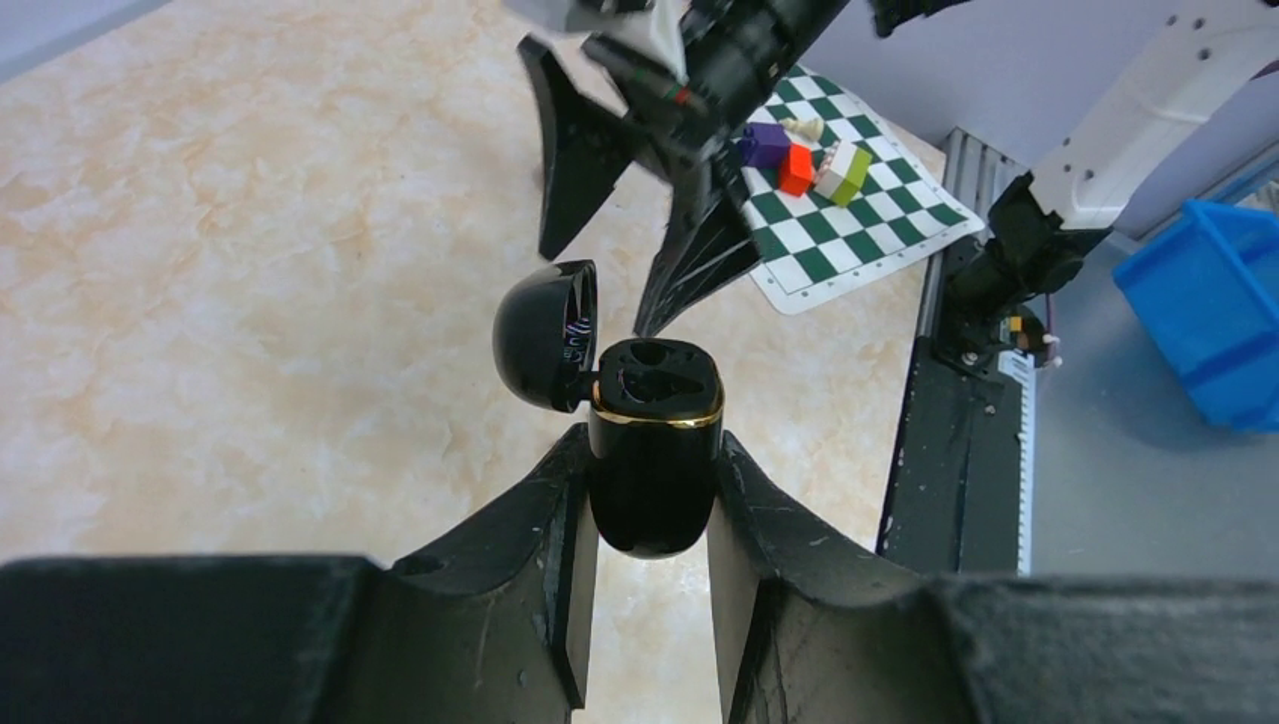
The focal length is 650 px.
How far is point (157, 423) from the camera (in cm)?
37.1
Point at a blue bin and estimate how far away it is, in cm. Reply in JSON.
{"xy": [1196, 282], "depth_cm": 69.5}
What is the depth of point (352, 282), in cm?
45.7
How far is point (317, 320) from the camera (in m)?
0.434
